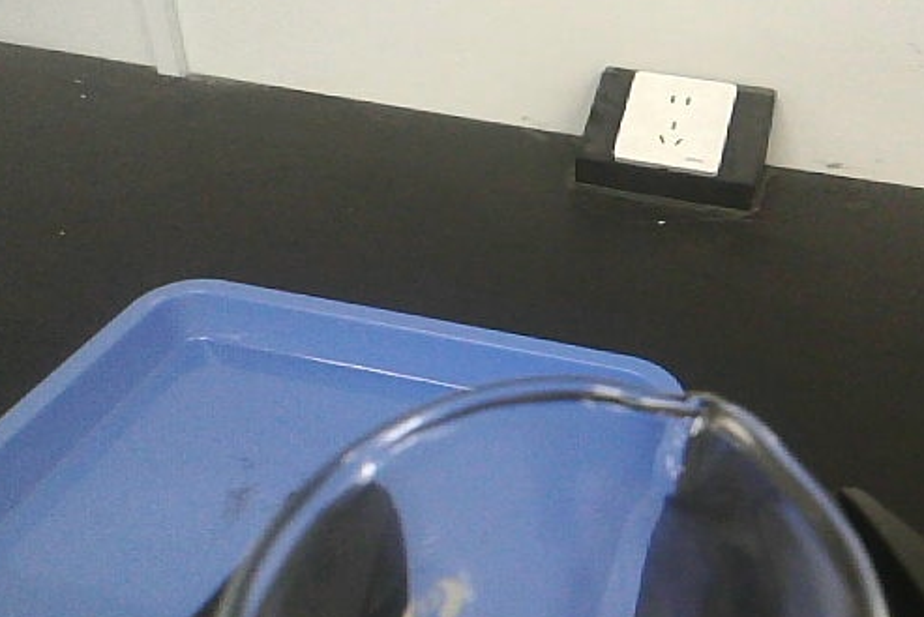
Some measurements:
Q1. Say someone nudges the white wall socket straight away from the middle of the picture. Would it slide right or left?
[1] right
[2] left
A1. 1

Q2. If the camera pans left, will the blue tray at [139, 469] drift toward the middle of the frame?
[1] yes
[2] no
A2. 1

